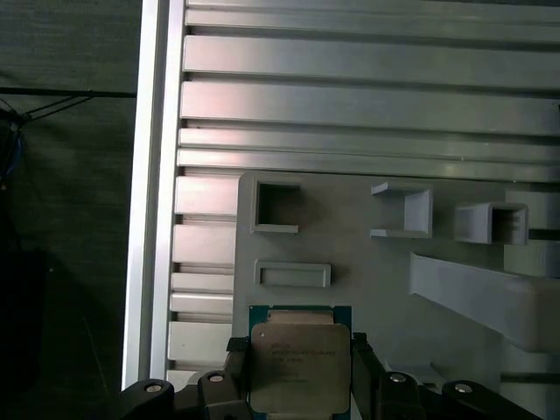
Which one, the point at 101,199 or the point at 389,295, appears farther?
the point at 101,199

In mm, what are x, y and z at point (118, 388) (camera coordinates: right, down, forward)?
(-519, 570, 1118)

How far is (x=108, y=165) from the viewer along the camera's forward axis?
1.143 metres

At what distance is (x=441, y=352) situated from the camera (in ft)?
0.905

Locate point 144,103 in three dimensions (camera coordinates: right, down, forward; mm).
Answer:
(-111, -91, 287)

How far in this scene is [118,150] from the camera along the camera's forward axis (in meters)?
1.145

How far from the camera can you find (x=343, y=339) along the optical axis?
147 millimetres

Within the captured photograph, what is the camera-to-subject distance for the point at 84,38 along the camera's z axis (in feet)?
3.823

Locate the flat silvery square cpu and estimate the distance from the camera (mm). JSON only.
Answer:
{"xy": [300, 365], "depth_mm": 146}

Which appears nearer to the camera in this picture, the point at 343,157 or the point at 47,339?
the point at 343,157

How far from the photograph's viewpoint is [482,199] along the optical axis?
28.0cm

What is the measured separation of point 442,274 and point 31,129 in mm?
1347

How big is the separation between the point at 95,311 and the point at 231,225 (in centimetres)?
104.4

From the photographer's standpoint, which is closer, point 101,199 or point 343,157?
point 343,157

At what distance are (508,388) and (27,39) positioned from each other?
5.079 feet

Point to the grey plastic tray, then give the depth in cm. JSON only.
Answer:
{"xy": [350, 262], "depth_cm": 27.7}

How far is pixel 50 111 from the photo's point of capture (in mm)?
1063

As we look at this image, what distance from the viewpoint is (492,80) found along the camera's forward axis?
289 millimetres

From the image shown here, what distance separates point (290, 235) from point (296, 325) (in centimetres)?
13.2
